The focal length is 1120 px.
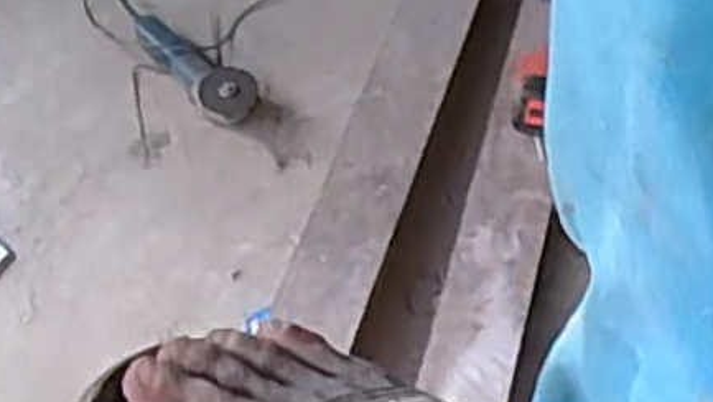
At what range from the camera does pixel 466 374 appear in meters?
1.500

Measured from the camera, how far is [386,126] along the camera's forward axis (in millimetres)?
1647

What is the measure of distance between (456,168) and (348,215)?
0.251 m

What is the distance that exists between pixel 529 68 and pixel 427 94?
0.654ft

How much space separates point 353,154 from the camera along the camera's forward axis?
161.6 centimetres

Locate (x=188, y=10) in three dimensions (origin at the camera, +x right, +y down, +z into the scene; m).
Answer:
(-0.299, -0.338, 1.968)

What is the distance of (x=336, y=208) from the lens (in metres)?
1.559

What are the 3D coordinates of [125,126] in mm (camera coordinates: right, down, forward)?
(-382, -124, 1835)

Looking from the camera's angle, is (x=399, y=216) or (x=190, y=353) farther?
(x=399, y=216)

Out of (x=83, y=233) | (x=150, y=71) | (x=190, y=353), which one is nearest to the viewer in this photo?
(x=190, y=353)

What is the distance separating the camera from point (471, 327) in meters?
1.532

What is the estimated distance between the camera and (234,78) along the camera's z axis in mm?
1751

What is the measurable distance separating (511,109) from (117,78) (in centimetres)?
67.7

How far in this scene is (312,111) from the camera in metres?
1.819

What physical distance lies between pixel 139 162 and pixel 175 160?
0.065m

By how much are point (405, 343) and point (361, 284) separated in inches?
6.17

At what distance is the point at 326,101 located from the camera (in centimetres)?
182.8

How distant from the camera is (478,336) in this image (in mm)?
1525

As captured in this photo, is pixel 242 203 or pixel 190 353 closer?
pixel 190 353

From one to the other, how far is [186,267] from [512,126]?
53.0cm

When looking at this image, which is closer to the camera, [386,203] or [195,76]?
[386,203]

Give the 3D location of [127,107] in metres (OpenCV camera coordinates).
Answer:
(-0.387, -0.157, 1.869)

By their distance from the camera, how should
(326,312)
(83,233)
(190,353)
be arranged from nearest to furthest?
(190,353) → (326,312) → (83,233)
